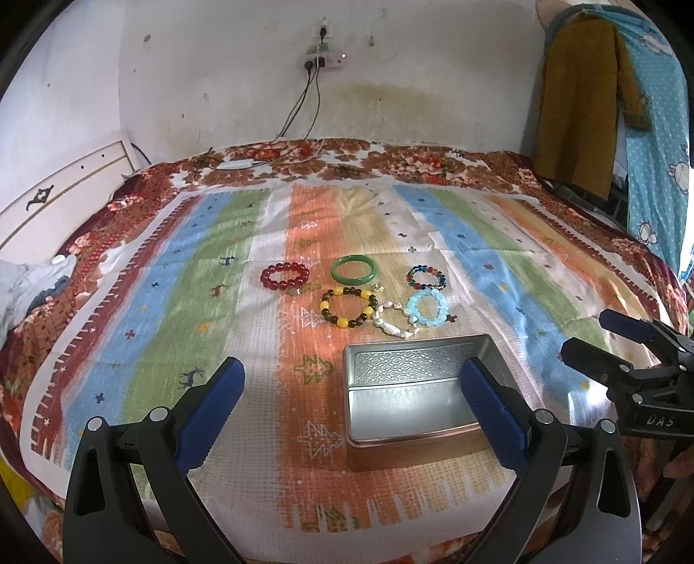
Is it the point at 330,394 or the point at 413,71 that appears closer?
the point at 330,394

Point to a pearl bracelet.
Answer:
(393, 320)

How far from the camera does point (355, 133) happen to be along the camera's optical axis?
104.1cm

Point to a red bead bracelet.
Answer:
[285, 276]

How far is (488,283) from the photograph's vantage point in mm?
427

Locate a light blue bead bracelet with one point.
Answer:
[427, 307]

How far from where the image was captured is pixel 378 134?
1.06 meters

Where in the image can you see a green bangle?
[352, 269]

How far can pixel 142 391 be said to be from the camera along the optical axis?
8.54 inches

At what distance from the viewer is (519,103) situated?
3.169 feet

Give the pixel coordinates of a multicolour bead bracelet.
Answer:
[426, 278]

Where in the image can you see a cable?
[297,106]

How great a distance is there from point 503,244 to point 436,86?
0.89 metres

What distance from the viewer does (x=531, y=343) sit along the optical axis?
1.021 ft

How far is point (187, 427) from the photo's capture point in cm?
6.1

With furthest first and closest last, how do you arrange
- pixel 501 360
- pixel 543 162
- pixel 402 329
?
pixel 543 162, pixel 402 329, pixel 501 360

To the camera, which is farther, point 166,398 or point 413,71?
point 413,71

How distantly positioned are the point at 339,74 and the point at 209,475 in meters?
1.26

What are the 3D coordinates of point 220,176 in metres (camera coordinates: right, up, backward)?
(-0.481, 0.403, -0.830)

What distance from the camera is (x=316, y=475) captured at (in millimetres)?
183

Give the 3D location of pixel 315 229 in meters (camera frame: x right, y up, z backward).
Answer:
(-0.075, 0.119, -0.542)

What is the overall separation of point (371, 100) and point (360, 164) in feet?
1.14

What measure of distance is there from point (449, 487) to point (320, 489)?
0.11 m
